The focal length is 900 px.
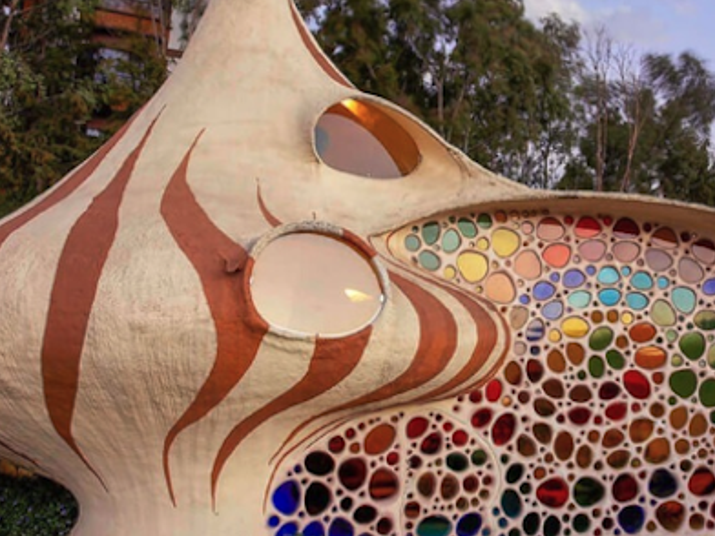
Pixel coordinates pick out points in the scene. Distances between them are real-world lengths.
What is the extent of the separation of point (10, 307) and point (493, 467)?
4.70 m

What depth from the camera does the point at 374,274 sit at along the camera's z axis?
812 centimetres

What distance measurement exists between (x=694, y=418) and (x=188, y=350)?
5.32 m

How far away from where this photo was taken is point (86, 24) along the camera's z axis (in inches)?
856

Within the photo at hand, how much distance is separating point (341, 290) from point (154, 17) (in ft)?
52.1

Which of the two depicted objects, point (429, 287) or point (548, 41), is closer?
point (429, 287)

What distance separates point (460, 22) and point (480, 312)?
48.1ft

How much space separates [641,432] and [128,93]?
13428 millimetres

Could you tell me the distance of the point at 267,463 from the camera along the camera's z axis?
8405 mm

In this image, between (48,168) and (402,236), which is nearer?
(402,236)

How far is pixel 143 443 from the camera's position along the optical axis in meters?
8.02

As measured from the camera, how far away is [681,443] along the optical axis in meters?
9.22

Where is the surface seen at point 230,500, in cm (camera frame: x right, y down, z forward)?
(-112, 208, 825)

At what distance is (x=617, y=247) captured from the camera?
381 inches

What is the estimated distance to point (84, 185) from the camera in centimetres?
912

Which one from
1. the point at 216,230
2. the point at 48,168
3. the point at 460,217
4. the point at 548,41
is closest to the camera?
the point at 216,230

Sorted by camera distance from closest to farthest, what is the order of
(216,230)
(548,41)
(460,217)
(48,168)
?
(216,230) → (460,217) → (48,168) → (548,41)

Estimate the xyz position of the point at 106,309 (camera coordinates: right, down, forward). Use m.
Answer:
(-2.00, 0.33, 7.57)

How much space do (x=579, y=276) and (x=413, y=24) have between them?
45.1ft

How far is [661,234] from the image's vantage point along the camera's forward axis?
31.8ft

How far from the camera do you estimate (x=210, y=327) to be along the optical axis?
750 cm

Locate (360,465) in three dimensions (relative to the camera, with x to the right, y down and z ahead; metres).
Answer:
(0.04, 1.93, 8.82)

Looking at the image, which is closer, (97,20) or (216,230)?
(216,230)
